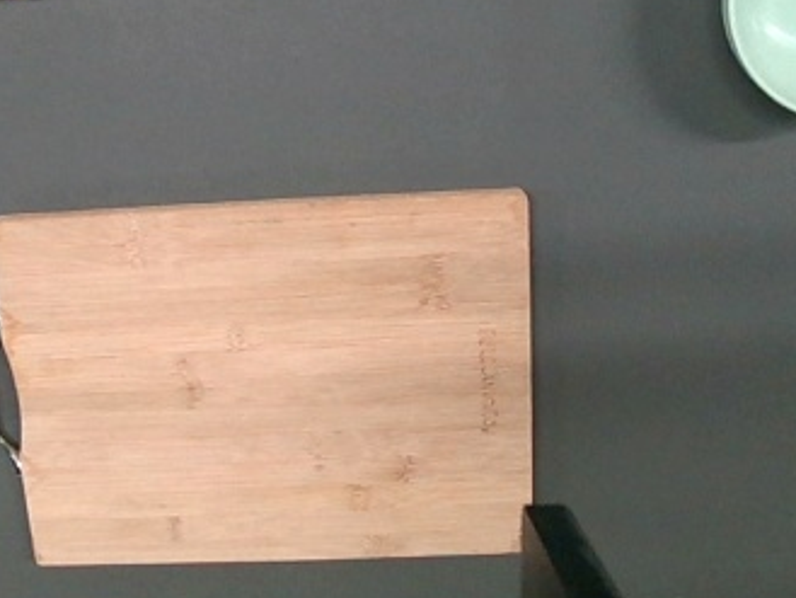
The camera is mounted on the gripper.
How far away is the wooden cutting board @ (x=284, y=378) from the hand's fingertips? 43.1 cm.
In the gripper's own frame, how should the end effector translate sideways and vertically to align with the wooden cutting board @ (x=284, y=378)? Left by 0.7 cm, down by 7.9 cm.
